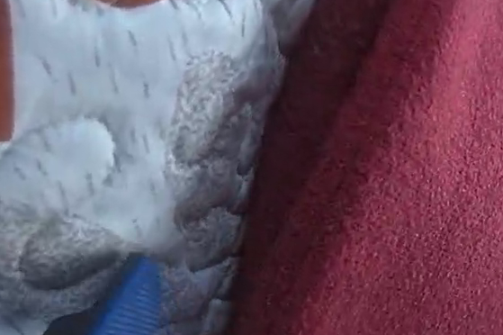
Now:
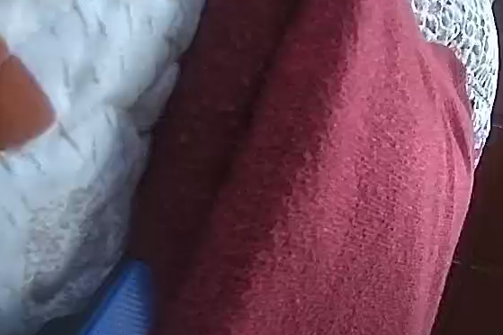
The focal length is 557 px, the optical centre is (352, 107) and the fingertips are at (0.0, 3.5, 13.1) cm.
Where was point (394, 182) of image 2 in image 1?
out of view
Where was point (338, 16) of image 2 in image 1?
out of view
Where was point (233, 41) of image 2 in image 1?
out of view
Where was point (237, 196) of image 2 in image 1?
[359, 95]
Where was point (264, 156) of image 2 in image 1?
[385, 61]
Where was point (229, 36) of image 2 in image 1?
out of view
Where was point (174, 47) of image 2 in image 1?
out of view
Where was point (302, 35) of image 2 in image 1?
out of view
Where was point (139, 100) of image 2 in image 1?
[282, 5]
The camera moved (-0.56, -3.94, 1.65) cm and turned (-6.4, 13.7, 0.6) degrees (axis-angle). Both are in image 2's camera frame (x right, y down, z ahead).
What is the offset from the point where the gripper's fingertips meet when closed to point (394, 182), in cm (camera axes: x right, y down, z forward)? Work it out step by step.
Match in image 1: out of view, so can't triangulate
Estimated depth ≈ 17.9 cm
Right of the camera = (x − centre x) × depth / focal length = (394 − 352) × 17.9 / 557 = 1.3 cm
Down from the camera = (y − centre y) × depth / focal length = (182 − 107) × 17.9 / 557 = 2.4 cm
From the fingertips = (right, down, depth) − fingertips = (1.3, 2.4, 17.9) − (0.0, 3.5, 13.1) = (1.3, -1.1, 4.8) cm
Would closing now pinch that exact spot? no
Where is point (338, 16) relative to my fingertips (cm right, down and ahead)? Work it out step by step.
Match in image 1: out of view, so can't triangulate
Estimated depth ≈ 13.2 cm
Right of the camera = (x − centre x) × depth / focal length = (338 − 352) × 13.2 / 557 = -0.3 cm
Down from the camera = (y − centre y) × depth / focal length = (16 − 107) × 13.2 / 557 = -2.2 cm
From the fingertips = (right, down, depth) − fingertips = (-0.3, -2.2, 13.2) − (0.0, 3.5, 13.1) = (-0.3, -5.7, 0.1) cm
Would closing now pinch that exact spot? no
